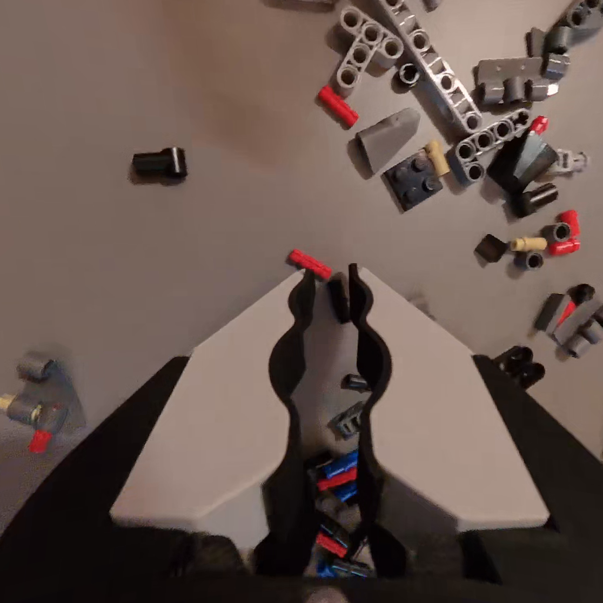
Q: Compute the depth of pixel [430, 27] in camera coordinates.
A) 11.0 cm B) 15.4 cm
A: B)
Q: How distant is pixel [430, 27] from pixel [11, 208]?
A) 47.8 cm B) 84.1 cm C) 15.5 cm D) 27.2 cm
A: C)
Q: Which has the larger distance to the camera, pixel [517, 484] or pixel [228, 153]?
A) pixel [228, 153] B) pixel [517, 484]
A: A)
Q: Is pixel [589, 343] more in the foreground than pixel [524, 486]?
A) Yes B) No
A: B)
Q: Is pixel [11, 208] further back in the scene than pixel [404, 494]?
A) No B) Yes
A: B)
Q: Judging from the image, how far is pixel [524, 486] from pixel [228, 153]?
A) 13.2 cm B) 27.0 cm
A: A)
